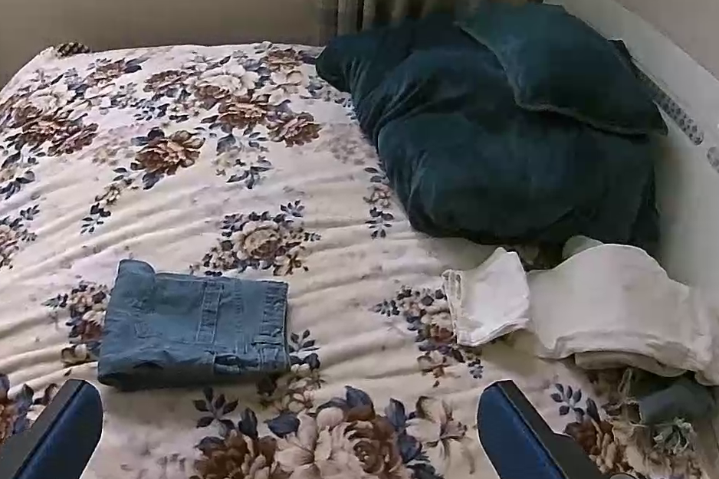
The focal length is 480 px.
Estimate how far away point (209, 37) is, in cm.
174.8
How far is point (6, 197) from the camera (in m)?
0.979
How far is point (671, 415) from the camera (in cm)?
61.1
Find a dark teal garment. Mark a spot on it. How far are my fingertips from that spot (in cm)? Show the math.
Where the fingertips would meet: pixel (293, 380), depth ≈ 12.9 cm
Dark teal garment: pixel (175, 330), depth ≈ 73.1 cm
Ahead = object depth - fingertip depth = 73.1 - 12.9 = 60.2 cm
Right of the fingertips ≈ -18.3 cm
Down from the fingertips ≈ 9.2 cm
Distance = sqrt(ahead^2 + right^2 + down^2) = sqrt(60.2^2 + (-18.3)^2 + 9.2^2) = 63.6 cm
